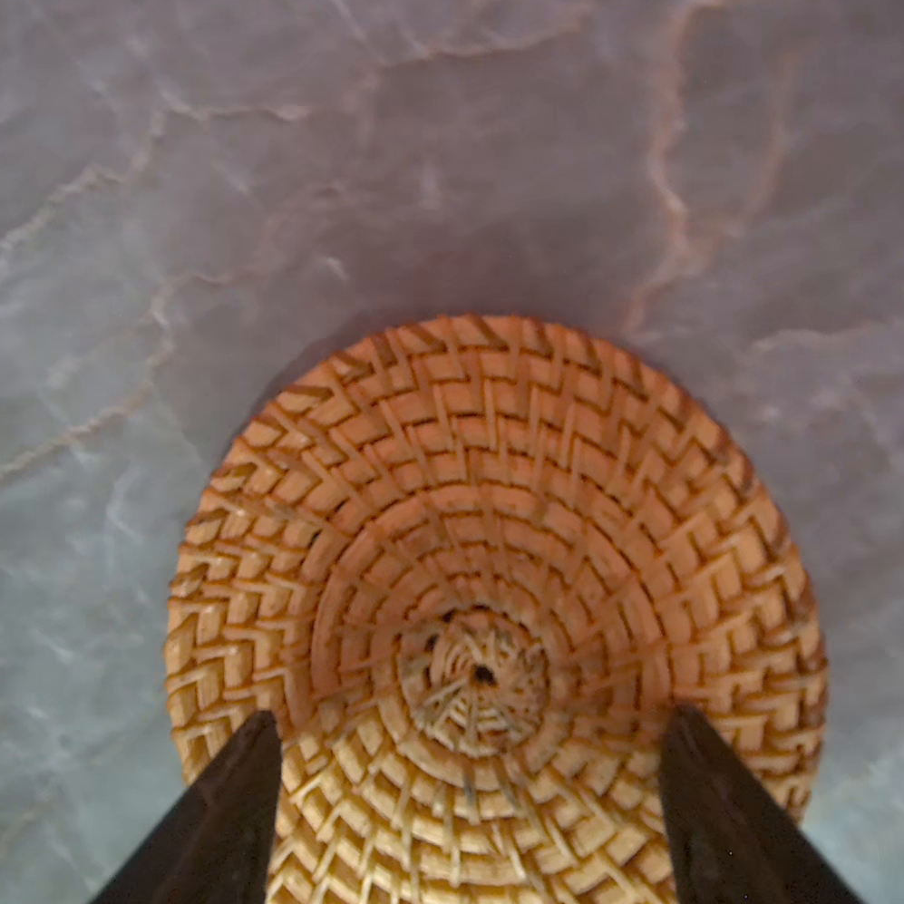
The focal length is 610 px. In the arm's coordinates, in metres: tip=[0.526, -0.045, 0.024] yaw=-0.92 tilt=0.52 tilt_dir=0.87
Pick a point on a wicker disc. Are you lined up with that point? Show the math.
Wicker disc: pixel (492, 559)
Spot straight below the gripper: (468, 741)
Offset right in the image ≈ 0.004 m
Offset up in the image ≈ 0.028 m
Image right, in the arm's axes = (cos(yaw), sin(yaw)) = (cos(-0.92), sin(-0.92)) = (0.606, -0.796)
Image up, in the arm's axes = (-sin(yaw), cos(yaw)) = (0.796, 0.606)
Move = offset right × image right + offset up × image up = 0.004 × (0.606, -0.796) + 0.028 × (0.796, 0.606) = (0.025, 0.014) m
Target = tip + move = (0.526, -0.045) + (0.025, 0.014) = (0.551, -0.031) m
Distance to move = √(0.025² + 0.014²) = 0.029 m
Lined up (within 0.02 m)? 0.029 ≥ 0.02, so no
